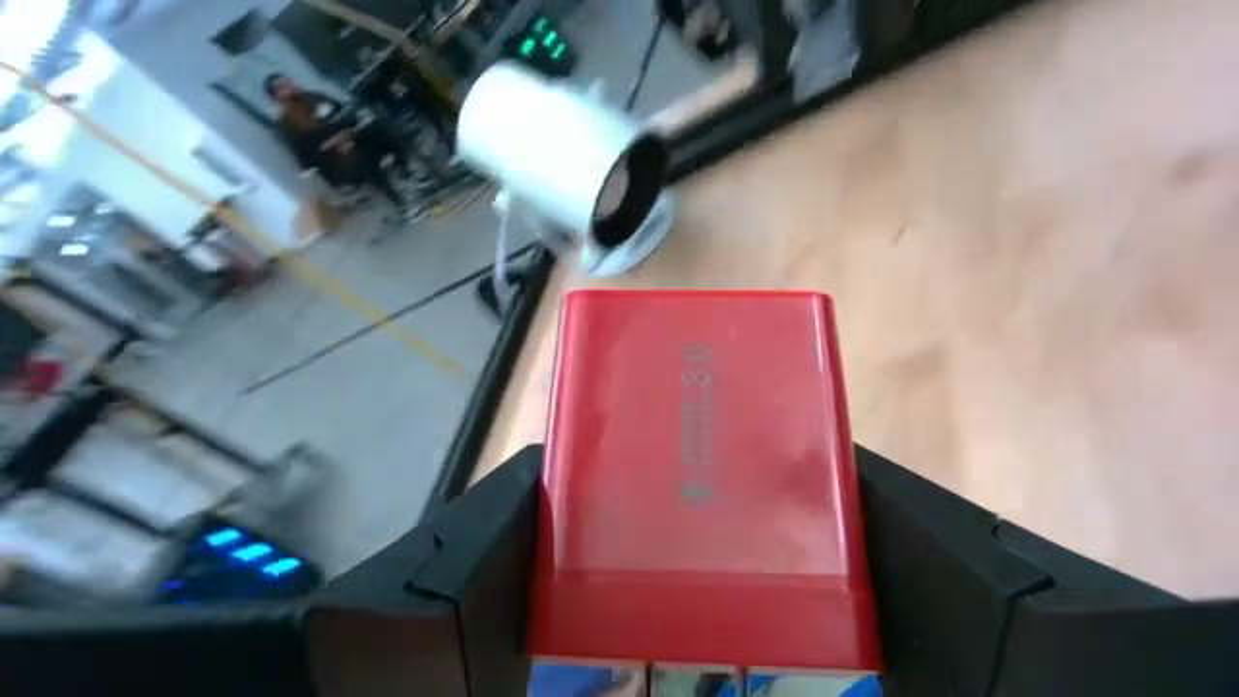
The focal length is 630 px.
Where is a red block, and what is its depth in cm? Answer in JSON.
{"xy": [703, 572], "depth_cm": 8.2}
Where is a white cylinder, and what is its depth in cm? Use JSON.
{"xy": [548, 142], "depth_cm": 47.7}
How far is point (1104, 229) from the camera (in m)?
0.29
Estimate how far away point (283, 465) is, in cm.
289.4
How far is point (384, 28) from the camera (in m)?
4.00
